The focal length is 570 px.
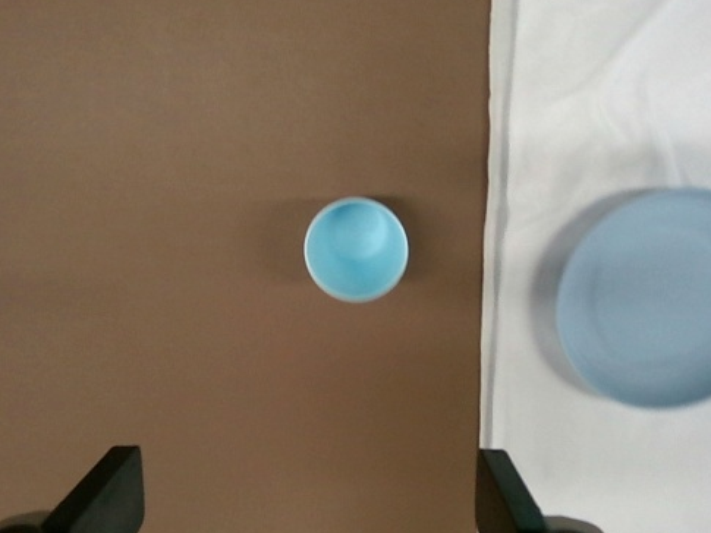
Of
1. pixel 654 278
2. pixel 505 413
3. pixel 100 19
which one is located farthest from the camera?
pixel 505 413

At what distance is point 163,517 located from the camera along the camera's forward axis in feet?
1.850

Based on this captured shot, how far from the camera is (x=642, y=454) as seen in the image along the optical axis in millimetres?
539

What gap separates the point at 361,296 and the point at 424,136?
14.7 cm

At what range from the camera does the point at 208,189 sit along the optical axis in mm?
487

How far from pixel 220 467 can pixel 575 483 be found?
343mm

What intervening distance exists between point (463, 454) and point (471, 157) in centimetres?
27.9

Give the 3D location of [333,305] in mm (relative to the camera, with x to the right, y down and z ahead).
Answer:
(-20, 35, 511)

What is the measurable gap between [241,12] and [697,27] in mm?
362

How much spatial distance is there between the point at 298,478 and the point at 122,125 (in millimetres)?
363

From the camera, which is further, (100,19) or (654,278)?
(654,278)

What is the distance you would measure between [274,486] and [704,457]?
411mm

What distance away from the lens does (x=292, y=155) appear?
48.0cm

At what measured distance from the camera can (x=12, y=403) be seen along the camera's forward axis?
1.761 ft

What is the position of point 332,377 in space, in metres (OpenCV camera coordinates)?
(-0.022, 0.103, 0.526)

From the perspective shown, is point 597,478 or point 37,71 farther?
point 597,478

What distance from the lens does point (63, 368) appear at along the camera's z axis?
528 millimetres

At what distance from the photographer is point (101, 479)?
0.128 metres

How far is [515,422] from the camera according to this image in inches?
20.97

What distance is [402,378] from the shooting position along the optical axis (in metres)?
0.526

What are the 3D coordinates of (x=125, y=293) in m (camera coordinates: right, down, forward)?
(-0.209, 0.025, 0.510)

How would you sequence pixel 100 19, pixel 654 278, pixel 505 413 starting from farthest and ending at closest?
pixel 505 413, pixel 654 278, pixel 100 19

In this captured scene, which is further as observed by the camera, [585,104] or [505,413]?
[505,413]
